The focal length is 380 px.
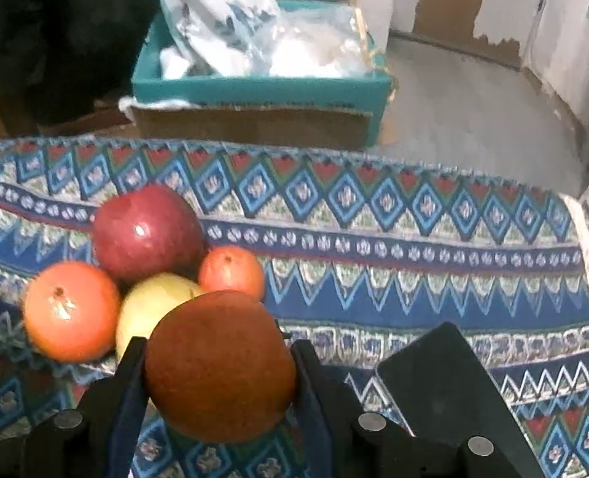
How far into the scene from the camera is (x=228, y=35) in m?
0.48

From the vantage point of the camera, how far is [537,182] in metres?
0.97

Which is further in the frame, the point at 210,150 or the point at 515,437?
the point at 210,150

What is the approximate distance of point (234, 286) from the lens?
226 mm

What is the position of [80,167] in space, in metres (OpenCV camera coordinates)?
(-0.189, -0.067, 0.297)

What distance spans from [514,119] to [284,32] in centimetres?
107.8

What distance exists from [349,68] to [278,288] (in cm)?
35.3

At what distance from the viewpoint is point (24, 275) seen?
0.24 metres

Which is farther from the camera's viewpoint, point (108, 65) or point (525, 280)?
point (108, 65)

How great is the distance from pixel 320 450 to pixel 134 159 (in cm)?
29.5

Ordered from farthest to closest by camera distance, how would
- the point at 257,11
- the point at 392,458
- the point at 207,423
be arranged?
1. the point at 257,11
2. the point at 207,423
3. the point at 392,458

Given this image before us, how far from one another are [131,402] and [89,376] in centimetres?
16.8

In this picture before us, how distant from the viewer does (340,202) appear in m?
0.30

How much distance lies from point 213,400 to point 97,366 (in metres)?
0.18

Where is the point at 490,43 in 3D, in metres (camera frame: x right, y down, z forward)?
(0.927, -0.867, 1.384)

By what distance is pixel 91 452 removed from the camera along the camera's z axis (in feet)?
0.20

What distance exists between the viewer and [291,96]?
1.543ft

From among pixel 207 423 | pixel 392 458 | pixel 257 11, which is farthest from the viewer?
pixel 257 11

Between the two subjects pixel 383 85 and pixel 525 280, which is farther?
pixel 383 85

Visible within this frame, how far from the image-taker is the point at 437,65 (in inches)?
51.63

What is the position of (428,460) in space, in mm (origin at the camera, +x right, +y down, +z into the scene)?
(32, 47, 69)

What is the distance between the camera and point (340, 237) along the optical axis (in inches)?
11.51

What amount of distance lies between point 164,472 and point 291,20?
1.709 ft
